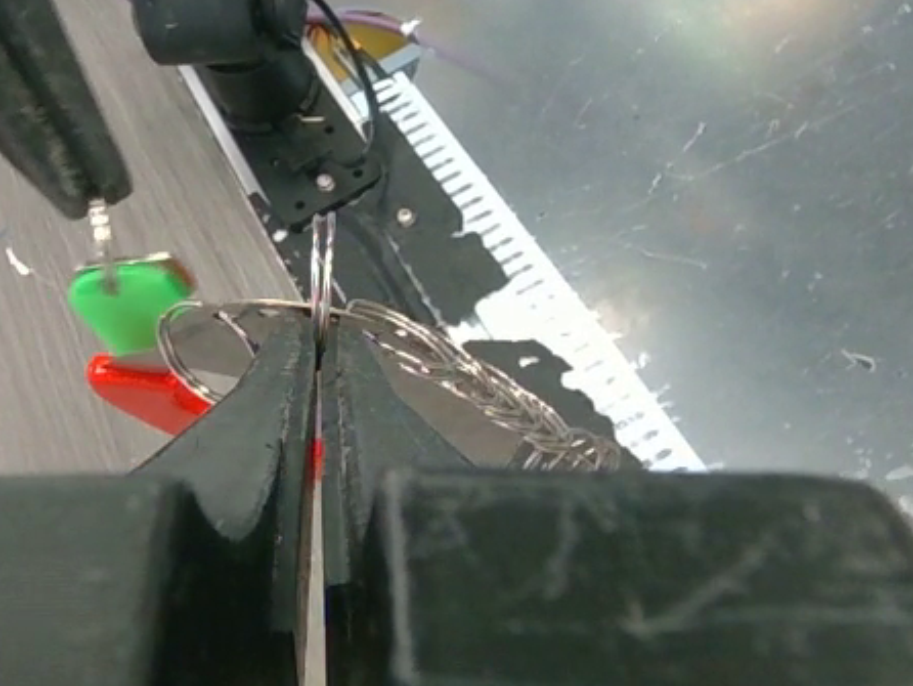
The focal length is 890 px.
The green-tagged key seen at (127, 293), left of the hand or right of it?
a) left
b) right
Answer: a
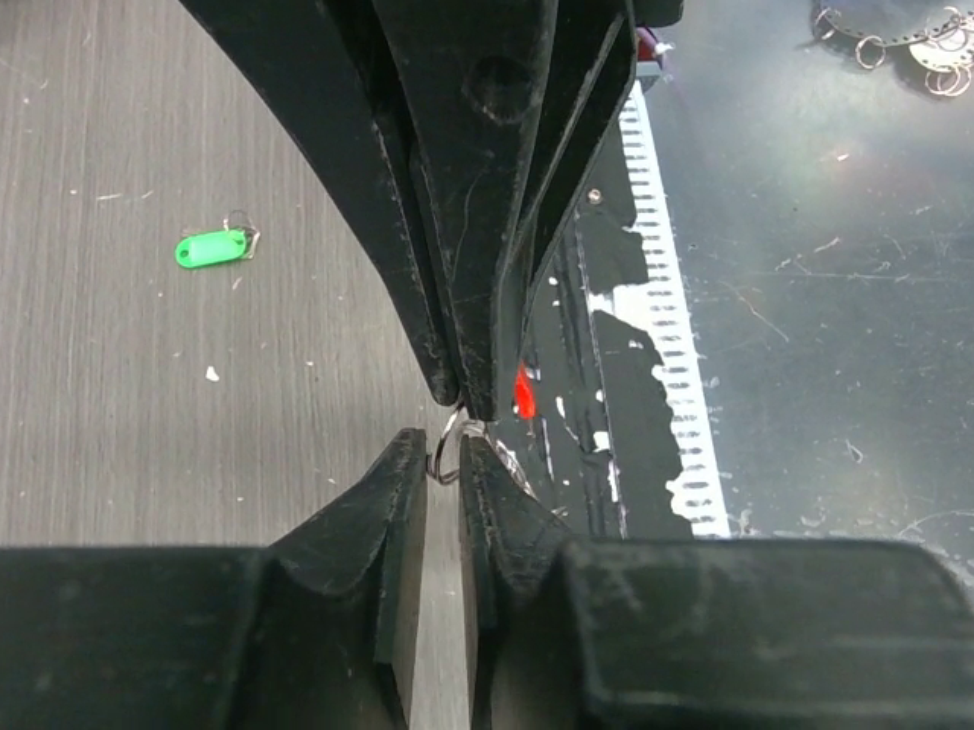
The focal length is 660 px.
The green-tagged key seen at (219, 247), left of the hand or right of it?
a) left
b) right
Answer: a
